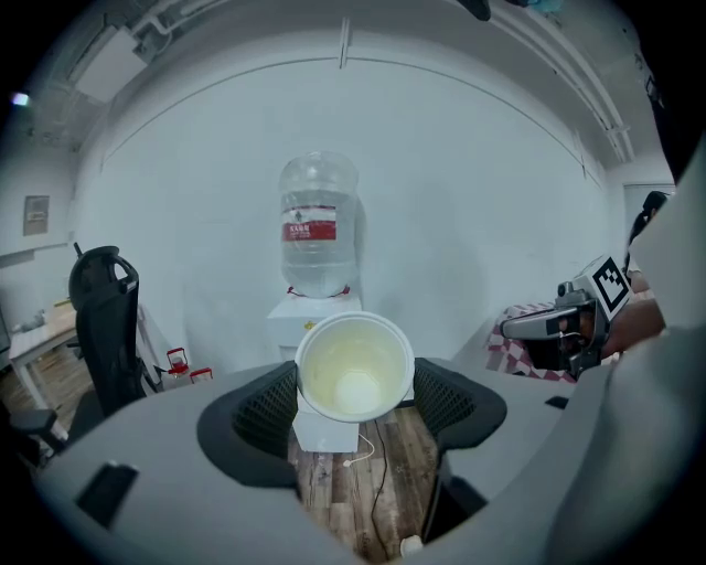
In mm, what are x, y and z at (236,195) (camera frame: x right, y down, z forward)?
(-472, -352, 548)

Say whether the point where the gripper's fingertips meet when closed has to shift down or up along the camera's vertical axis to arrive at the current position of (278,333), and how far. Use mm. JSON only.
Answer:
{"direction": "down", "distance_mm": 85}

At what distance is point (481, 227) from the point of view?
0.58 m

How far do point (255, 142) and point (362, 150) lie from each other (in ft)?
1.43

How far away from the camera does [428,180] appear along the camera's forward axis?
0.55m

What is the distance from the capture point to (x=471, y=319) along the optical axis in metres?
0.69

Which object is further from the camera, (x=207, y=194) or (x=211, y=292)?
(x=211, y=292)

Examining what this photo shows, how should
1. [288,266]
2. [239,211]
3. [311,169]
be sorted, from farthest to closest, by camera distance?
[239,211] > [288,266] > [311,169]

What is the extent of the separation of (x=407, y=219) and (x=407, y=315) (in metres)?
0.39

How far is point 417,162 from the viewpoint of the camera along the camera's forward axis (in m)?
0.53

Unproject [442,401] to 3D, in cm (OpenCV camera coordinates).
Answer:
(4.2, 5.6, 6.3)

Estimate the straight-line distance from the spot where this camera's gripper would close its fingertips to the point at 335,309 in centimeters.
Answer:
34.2

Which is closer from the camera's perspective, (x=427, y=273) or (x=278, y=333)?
(x=278, y=333)

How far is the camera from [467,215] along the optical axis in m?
0.57

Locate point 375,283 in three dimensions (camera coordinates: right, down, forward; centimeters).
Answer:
(8.8, 0.1, 64.9)

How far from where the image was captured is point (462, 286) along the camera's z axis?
0.65 metres

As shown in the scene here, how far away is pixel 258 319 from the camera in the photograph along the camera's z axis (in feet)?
2.22

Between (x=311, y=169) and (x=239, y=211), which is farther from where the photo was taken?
(x=239, y=211)

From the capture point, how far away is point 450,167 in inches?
20.71

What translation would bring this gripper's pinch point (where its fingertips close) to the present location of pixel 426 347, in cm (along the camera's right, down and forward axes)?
(34.2, 25.5, 62.0)

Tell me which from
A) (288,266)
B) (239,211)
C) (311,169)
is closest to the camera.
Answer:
(311,169)

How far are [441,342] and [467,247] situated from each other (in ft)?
1.49

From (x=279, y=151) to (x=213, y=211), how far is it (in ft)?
1.23

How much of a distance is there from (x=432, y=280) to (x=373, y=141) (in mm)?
596

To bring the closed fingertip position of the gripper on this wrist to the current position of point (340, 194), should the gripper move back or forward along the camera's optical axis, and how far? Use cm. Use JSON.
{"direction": "forward", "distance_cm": 28.8}

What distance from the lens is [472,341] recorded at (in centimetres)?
72.7
